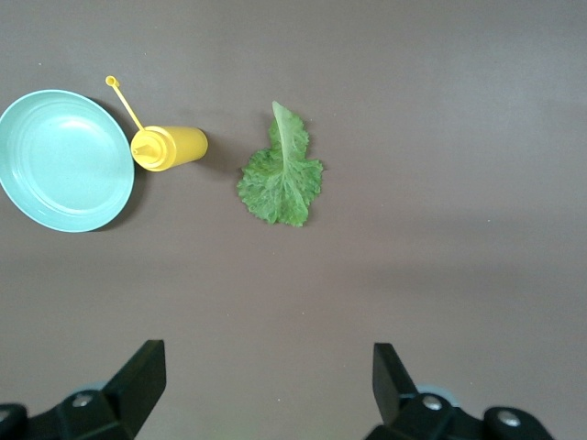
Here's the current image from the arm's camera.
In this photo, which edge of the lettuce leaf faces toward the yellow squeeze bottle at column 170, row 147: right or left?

Left

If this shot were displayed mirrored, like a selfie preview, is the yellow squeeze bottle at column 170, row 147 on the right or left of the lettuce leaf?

Right

